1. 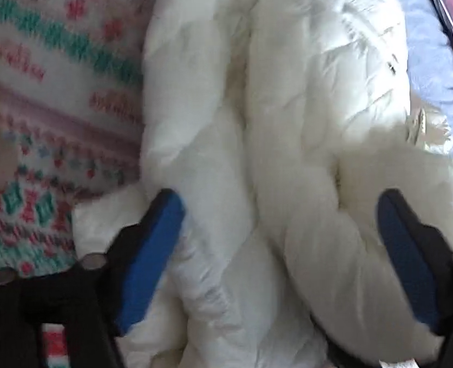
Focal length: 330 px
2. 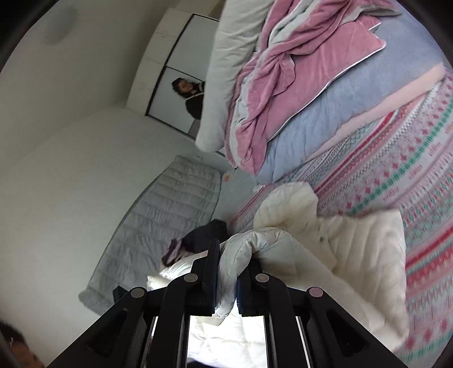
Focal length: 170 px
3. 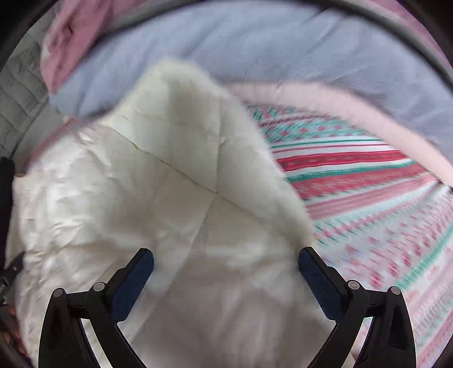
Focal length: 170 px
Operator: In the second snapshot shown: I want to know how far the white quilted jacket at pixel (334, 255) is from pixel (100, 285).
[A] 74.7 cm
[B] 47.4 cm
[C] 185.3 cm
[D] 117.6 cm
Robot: D
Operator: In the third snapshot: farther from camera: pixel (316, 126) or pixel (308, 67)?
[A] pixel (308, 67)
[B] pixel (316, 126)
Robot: B
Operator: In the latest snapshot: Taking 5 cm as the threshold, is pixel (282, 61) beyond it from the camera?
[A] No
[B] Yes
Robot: B
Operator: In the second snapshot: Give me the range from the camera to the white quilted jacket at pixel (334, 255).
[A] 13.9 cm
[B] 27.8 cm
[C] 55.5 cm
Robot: B
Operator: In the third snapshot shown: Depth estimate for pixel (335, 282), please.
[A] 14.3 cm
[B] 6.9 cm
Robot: B
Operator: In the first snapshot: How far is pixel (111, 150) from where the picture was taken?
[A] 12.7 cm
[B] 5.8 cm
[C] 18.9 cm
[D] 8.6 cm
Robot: C
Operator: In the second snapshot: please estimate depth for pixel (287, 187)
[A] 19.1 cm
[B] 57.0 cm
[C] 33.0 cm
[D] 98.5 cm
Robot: B
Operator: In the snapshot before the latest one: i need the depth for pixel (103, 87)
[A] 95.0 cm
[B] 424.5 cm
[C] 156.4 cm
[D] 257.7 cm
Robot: C
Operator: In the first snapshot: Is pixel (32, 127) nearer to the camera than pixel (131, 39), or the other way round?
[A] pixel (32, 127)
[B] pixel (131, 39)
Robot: A
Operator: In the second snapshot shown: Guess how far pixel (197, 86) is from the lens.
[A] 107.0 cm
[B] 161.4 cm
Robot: B
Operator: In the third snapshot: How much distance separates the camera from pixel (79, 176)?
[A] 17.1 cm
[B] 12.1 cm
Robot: A
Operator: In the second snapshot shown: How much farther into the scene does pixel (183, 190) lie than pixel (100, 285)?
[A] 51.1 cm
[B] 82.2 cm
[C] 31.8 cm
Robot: B
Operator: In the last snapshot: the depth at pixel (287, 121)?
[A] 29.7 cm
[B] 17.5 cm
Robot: B
